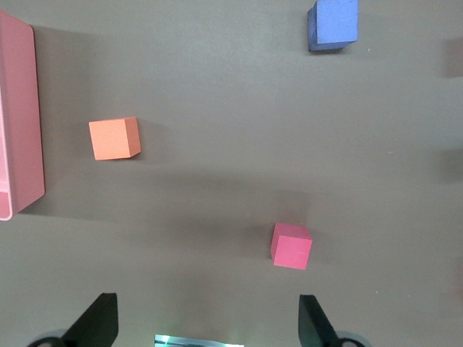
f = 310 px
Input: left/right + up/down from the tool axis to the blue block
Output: right 16.0cm / up 27.6cm
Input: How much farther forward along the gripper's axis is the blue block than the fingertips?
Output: 30.0cm
